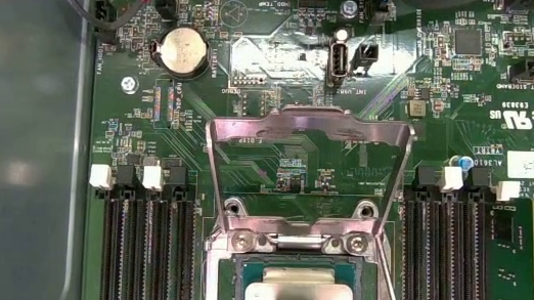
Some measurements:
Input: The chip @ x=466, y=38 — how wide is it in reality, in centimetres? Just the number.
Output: 1.2
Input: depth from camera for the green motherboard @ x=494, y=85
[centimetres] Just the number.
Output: 17.4
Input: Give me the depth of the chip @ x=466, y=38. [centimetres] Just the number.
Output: 17.5
